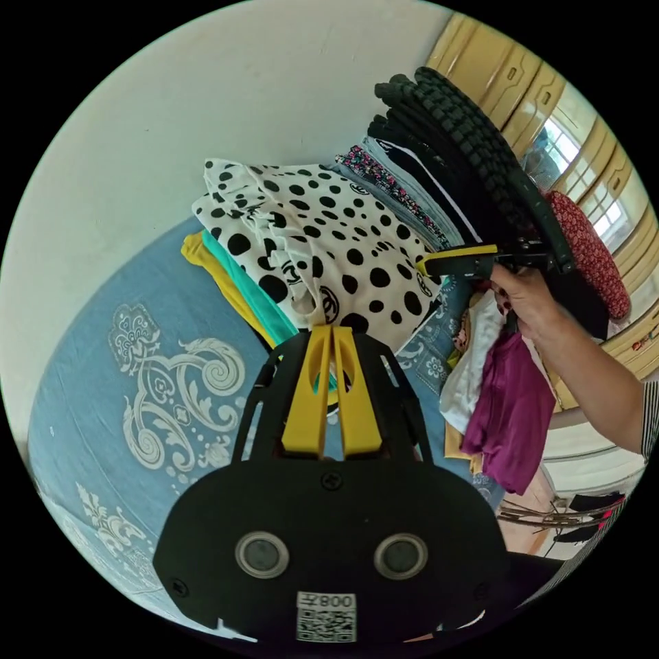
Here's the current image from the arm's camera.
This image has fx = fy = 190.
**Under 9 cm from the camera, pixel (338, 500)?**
yes

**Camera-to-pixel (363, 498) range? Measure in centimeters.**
4.3 cm

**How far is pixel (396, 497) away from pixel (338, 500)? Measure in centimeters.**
1.7 cm

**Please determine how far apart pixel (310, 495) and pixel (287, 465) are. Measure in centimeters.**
1.2 cm

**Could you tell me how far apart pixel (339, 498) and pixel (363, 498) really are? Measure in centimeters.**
0.7 cm

